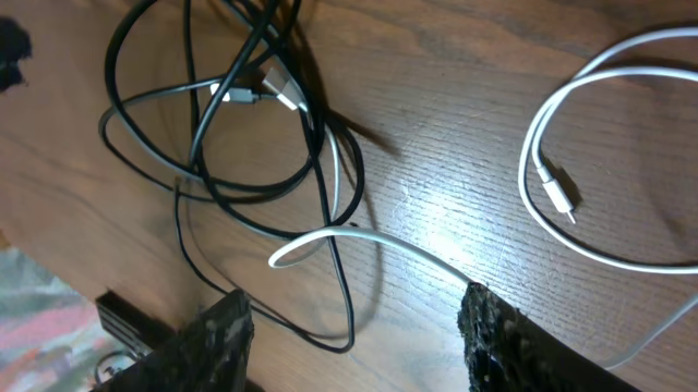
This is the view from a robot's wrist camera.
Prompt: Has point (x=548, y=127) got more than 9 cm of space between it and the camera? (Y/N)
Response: Y.

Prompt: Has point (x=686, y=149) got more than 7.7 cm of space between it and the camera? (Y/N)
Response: Y.

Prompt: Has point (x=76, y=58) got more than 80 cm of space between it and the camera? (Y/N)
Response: N.

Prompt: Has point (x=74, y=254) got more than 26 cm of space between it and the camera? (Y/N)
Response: Y.

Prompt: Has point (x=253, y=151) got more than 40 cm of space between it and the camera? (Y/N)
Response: N.

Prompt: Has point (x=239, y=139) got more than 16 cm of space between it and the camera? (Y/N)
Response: Y.

